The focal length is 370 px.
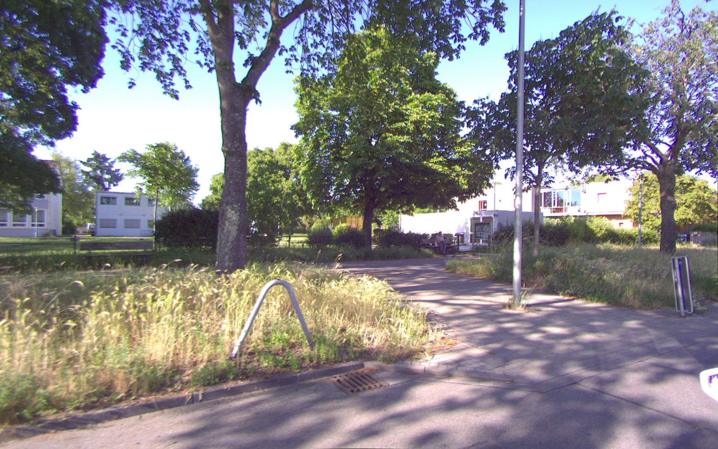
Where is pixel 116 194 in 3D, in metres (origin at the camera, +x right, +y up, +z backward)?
(-36.53, 4.70, -54.85)

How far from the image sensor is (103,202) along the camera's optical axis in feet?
177

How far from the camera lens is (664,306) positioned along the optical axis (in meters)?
7.58

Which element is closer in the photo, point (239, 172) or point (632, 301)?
point (239, 172)

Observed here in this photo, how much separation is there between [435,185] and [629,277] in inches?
452

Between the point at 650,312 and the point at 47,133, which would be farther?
the point at 47,133

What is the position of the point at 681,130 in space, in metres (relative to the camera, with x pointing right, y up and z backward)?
(12.16, 3.51, -13.99)

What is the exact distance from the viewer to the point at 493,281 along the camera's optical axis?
9632mm

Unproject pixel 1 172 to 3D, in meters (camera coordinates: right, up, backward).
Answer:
(-11.57, 1.70, -11.83)

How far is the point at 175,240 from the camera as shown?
13.9 m

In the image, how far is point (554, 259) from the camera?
975 cm

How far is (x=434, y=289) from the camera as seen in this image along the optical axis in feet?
27.0

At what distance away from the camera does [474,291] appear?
26.7 ft

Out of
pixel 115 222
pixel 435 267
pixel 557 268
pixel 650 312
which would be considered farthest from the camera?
pixel 115 222

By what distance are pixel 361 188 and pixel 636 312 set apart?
13.6m

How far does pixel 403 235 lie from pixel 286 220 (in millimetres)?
6312

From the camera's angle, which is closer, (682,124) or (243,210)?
(243,210)

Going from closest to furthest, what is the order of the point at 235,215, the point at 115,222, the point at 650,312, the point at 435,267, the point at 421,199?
the point at 235,215 < the point at 650,312 < the point at 435,267 < the point at 421,199 < the point at 115,222

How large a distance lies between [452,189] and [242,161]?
602 inches

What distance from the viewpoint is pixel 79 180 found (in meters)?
71.3

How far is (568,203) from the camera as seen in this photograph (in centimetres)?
4998

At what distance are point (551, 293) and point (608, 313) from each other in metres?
1.60

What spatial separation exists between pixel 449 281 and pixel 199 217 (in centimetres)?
1006
